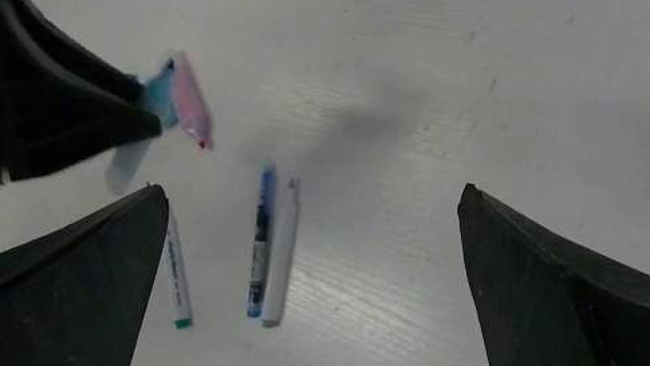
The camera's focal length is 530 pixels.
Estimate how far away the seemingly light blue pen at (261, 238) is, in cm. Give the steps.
Actual span ≈ 11.6 cm
Edges: (254, 317), (269, 166)
Span in pixels = sqrt((269 - 254)^2 + (317 - 166)^2) = 152 px
Depth = focal length * actual span / span in pixels = 530 * 11.6 / 152 = 40.4 cm
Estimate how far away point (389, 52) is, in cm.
38.4
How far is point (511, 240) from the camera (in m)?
0.106
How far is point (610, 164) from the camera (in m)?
0.306
